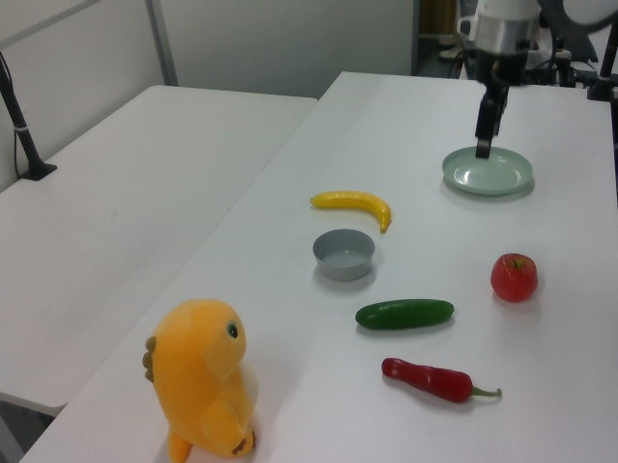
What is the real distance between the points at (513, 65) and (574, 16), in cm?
14.8
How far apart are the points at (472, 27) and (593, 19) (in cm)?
20.4
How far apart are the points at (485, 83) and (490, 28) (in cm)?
8.6
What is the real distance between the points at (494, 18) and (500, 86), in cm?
10.2
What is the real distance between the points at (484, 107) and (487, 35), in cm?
10.5
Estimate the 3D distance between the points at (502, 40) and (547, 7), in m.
0.101
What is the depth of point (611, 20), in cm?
74.9
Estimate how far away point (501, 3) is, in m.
0.840
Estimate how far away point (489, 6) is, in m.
0.856
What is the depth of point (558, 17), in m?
0.760
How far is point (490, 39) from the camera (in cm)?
87.2
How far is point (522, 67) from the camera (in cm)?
90.2
